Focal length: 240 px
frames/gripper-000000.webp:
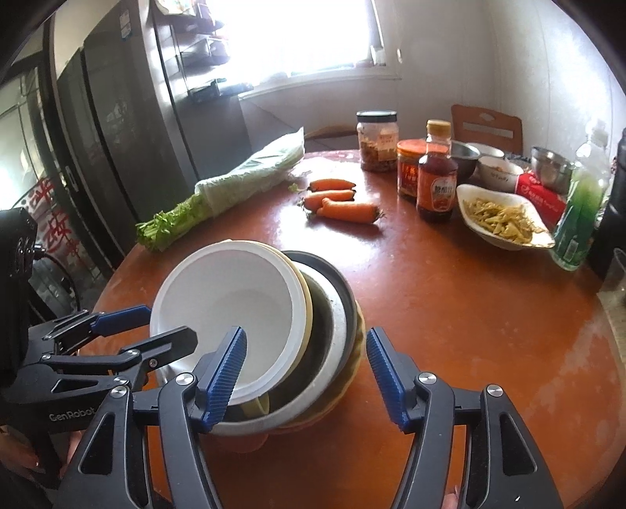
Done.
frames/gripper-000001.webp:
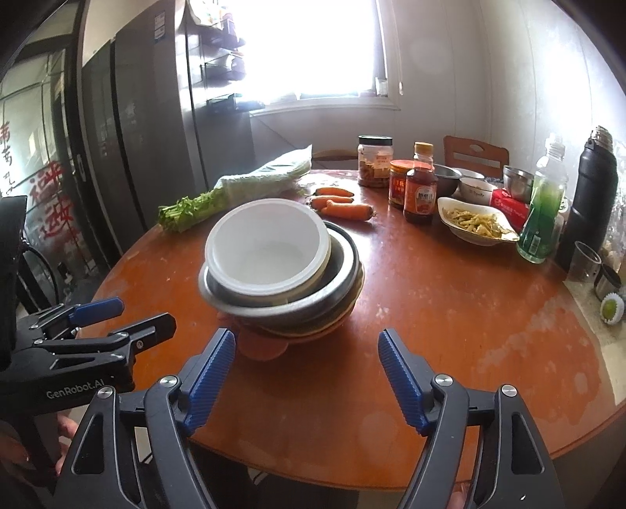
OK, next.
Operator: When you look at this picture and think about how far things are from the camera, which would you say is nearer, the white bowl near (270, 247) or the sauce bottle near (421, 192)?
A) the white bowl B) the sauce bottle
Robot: A)
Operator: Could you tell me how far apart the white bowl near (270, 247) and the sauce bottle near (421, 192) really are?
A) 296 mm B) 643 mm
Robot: A)
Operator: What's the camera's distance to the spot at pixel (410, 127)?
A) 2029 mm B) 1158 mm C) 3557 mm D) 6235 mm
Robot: B)
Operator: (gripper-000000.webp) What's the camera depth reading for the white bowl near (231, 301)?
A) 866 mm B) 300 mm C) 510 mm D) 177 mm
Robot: D)
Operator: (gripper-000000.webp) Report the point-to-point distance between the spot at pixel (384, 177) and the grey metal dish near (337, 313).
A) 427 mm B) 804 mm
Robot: A)
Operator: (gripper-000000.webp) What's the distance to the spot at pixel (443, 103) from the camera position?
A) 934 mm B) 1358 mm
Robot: A)
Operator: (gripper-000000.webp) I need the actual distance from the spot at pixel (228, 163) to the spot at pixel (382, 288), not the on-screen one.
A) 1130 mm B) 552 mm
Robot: A)
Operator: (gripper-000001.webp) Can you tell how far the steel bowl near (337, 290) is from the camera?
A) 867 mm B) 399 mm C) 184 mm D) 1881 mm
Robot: C)
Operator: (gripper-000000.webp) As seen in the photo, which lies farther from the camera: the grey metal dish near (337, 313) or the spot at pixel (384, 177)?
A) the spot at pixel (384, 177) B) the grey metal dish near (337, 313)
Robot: A)
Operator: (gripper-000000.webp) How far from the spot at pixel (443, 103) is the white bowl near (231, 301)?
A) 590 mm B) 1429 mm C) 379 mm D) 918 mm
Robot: B)
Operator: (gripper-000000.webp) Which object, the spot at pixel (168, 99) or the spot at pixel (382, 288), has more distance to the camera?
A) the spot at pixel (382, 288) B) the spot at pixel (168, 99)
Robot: B)
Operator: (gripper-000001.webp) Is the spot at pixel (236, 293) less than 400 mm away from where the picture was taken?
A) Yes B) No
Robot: A)
